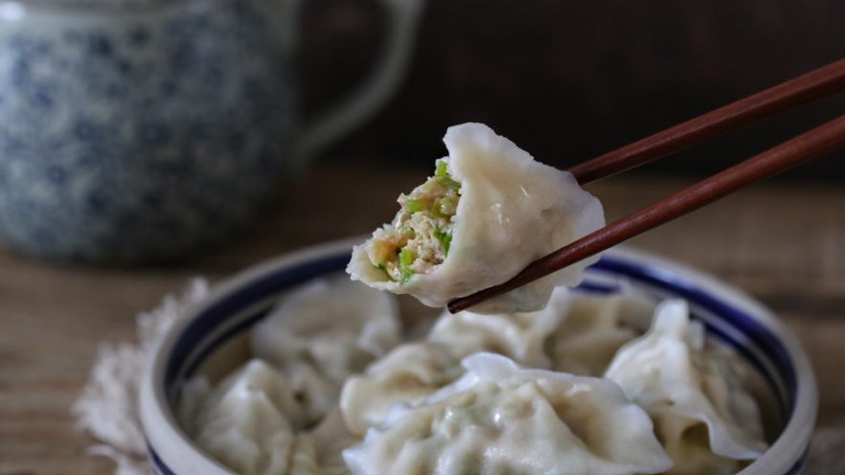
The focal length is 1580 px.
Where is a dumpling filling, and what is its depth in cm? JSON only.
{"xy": [418, 229], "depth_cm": 33.1}
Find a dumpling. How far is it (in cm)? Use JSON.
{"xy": [479, 227], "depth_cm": 32.8}
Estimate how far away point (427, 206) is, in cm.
33.4
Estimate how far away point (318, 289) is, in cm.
43.8
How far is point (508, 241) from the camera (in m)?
0.334
